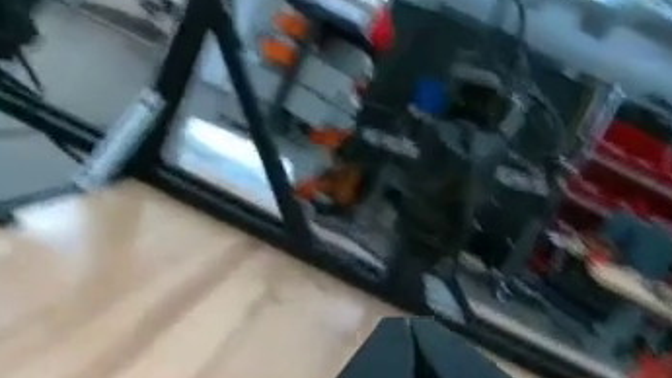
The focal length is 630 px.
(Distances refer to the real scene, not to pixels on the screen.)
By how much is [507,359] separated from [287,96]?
221.7 centimetres

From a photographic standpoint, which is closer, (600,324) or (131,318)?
(131,318)

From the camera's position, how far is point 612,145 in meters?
4.35

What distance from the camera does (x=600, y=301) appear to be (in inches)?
128.60

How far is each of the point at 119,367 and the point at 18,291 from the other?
9.8 centimetres

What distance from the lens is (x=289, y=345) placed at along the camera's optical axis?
1.790 feet

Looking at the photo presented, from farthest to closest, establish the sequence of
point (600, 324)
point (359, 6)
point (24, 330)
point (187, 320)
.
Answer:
point (600, 324) → point (359, 6) → point (187, 320) → point (24, 330)

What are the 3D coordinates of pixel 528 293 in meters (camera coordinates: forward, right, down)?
(3.889, 1.208, 0.654)

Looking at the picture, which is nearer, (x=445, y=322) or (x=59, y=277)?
(x=59, y=277)

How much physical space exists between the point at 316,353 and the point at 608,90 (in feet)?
14.28

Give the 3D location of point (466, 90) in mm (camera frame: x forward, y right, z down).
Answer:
(588, 121, -90)

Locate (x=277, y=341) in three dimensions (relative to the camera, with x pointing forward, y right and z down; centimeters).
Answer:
(54.3, -5.0, 13.4)

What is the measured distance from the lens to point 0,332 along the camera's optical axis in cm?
39.1

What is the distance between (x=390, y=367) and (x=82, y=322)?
0.41 metres

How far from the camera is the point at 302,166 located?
3066 mm

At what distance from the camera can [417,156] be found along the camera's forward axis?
567 mm

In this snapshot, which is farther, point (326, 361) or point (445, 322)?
point (445, 322)

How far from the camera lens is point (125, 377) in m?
0.40

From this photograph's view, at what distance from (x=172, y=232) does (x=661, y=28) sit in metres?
4.76

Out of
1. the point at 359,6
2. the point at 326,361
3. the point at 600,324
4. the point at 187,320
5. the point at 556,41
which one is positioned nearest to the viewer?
the point at 187,320

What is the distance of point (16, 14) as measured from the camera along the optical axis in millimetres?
785

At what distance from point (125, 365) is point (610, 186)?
4.42m

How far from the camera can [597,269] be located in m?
2.53
